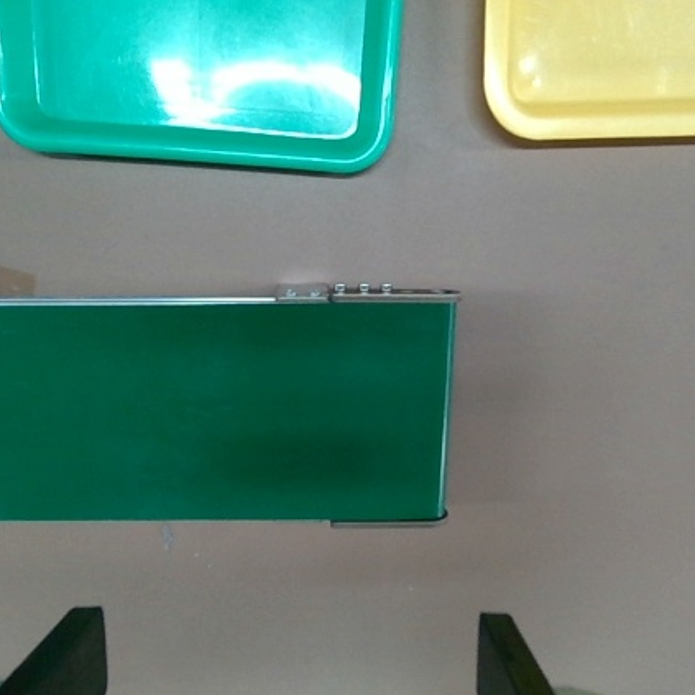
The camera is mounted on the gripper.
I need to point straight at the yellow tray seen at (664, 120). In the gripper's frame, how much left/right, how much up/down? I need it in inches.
It's 9 inches right and 8 inches up in the gripper's frame.
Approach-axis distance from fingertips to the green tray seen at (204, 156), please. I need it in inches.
About 10 inches along the axis.
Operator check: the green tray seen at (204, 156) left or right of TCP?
Left.
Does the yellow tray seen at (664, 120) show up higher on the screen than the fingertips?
Yes.
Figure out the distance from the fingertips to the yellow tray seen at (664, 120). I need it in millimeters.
I estimate 401 millimeters.
